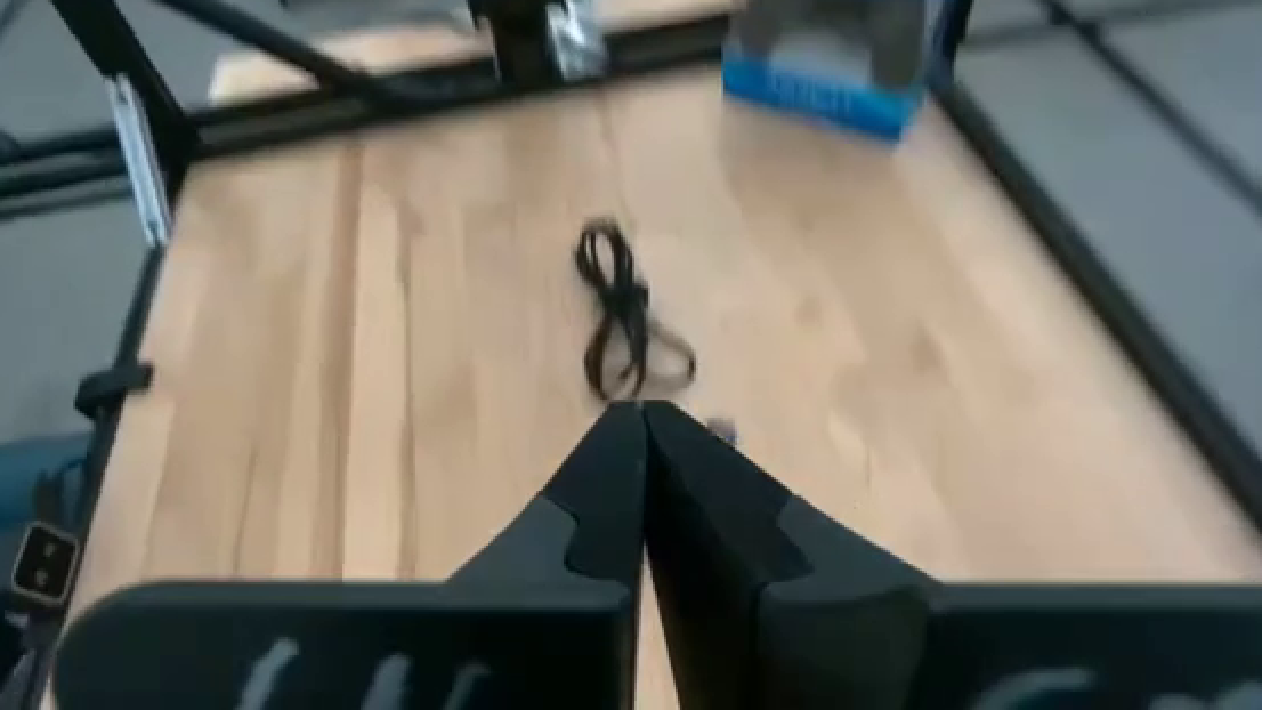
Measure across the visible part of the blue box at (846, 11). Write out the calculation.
Real size ≈ 16.1 cm
Endpoints: (737, 5), (942, 17)
Size in the image = √((942 − 737)² + (17 − 5)²) = 205 px
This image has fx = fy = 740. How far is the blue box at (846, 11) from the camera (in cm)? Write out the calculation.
Distance from the camera = focal length × real size / size in the image = 740 × 16.1 / 205 = 58.1 cm
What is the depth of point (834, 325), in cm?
53.4
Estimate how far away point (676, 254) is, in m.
0.593
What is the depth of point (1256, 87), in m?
1.717
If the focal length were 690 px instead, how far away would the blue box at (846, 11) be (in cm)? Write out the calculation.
Distance from the camera = focal length × real size / size in the image = 690 × 16.1 / 205 = 54.2 cm
